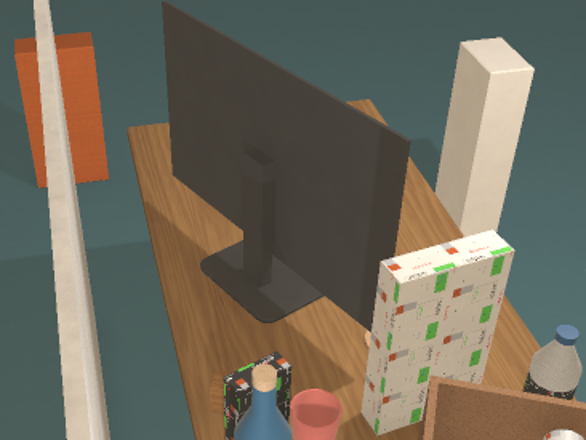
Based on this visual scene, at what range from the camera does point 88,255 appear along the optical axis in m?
2.66

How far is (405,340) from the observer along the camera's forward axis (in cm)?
124.7

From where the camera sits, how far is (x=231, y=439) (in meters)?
1.29

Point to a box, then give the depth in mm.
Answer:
(433,324), 1253 mm

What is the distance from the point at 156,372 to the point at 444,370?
1.13 meters

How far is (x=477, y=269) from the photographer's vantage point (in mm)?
1226

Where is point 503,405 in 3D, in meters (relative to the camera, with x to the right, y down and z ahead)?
(0.291, 0.258, 1.225)

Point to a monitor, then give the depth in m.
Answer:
[282, 175], 1.467 m

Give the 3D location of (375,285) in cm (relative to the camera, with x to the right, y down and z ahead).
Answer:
(12.9, 10.3, 137.7)

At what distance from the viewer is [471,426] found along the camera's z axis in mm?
1262

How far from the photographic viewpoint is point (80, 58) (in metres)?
2.71

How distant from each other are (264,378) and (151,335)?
1404mm

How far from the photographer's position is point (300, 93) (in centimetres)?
134.6

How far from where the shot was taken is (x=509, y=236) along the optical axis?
9.243 feet
